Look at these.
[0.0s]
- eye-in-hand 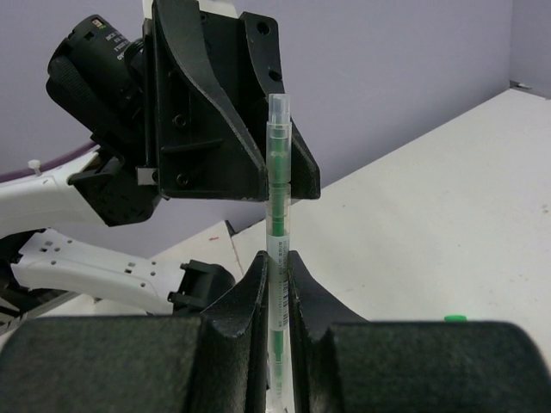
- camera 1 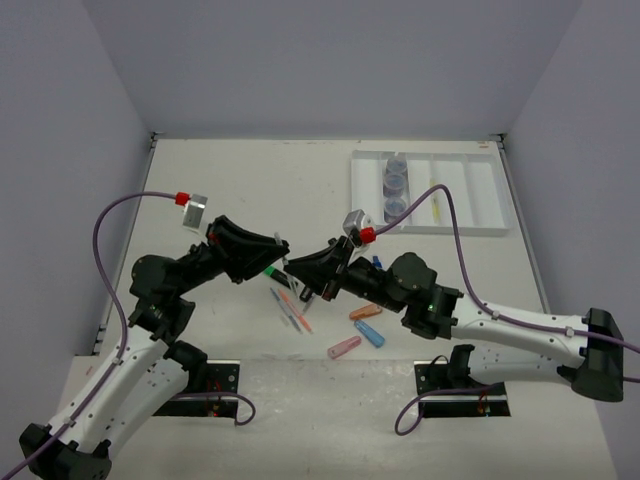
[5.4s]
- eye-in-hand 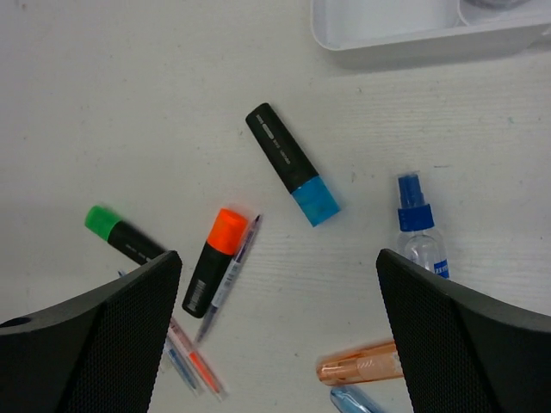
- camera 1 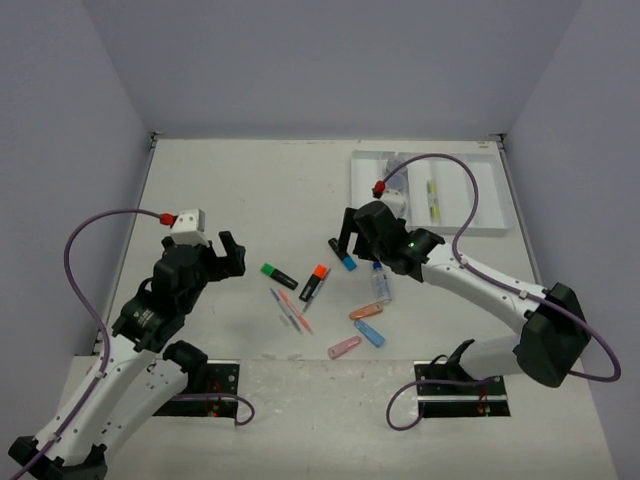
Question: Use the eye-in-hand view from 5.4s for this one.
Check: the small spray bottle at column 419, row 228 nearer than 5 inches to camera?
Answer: no

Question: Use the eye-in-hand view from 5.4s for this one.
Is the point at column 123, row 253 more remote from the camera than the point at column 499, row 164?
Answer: yes

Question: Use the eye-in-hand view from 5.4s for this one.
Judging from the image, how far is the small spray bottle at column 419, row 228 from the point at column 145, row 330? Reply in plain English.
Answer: I get 7.2 inches.

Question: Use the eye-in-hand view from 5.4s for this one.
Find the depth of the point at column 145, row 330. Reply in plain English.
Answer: The camera is 4.5 inches from the point at column 145, row 330.

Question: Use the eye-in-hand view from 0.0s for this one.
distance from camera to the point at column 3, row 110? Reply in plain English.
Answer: That's 20.2 inches.

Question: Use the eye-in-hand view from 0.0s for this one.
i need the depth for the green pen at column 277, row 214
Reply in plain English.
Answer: 5.1 inches or so.

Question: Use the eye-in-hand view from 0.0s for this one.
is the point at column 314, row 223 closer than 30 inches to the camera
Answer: yes

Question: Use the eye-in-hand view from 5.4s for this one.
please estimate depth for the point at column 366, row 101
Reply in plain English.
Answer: 9.9 inches or so.

